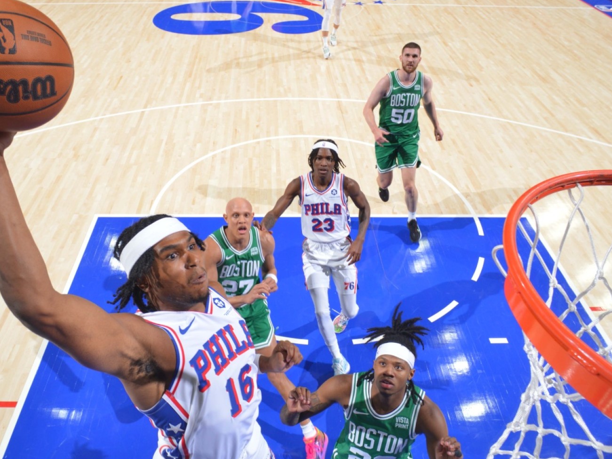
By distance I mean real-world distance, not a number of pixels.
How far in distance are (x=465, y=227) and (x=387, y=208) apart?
3.23 ft

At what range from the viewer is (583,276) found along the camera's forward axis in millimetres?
5575

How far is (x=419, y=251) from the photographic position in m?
5.93

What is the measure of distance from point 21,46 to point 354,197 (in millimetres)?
2999

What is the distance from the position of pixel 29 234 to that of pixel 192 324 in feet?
2.80

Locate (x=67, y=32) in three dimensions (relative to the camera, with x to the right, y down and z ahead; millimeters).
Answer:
(-4951, -4116, 11798)

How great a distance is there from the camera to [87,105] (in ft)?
29.5

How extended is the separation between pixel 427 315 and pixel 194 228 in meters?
2.78

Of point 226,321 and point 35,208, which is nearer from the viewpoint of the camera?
point 226,321

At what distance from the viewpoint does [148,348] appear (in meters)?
2.07

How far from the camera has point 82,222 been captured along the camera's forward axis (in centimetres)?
636

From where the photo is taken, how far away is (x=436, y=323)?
5.01 meters

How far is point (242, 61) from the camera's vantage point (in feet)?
35.3

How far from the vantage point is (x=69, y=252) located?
5.91 meters

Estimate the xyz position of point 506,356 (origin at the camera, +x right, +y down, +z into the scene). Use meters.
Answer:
(1.78, 1.12, 4.65)

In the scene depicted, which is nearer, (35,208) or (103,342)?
(103,342)

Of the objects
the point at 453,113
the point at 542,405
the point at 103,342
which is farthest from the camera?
the point at 453,113

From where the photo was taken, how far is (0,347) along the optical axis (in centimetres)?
487

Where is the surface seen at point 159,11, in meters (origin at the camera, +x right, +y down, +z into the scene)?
(-3.49, -5.23, 13.38)

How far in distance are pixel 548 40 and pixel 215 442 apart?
12.4 meters

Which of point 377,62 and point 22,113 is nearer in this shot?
point 22,113

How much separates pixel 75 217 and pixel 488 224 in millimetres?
4829

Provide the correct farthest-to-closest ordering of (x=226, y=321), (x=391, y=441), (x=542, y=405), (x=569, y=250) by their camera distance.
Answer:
1. (x=569, y=250)
2. (x=542, y=405)
3. (x=391, y=441)
4. (x=226, y=321)
